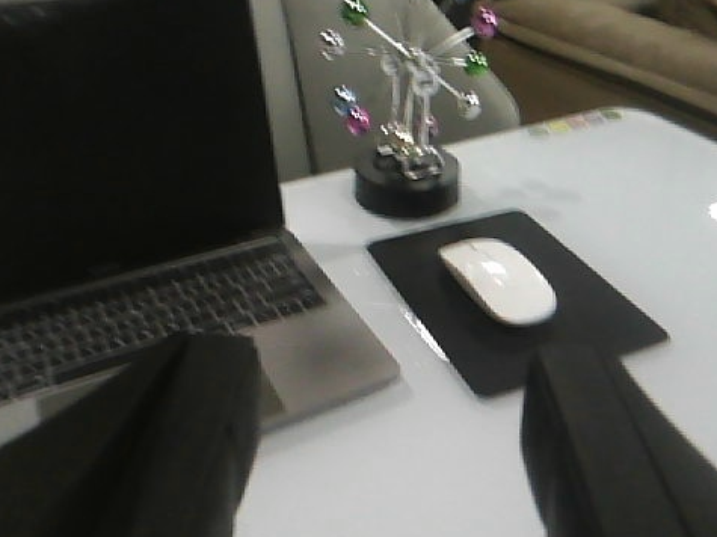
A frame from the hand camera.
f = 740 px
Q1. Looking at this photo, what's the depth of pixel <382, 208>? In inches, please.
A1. 27.4 inches

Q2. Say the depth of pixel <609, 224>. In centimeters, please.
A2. 68.1 centimeters

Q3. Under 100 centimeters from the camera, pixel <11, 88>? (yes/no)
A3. Yes

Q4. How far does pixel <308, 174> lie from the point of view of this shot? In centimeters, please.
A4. 95.3 centimeters

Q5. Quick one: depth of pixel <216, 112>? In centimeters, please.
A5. 59.4 centimeters

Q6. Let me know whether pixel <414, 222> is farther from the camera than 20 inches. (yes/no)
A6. Yes

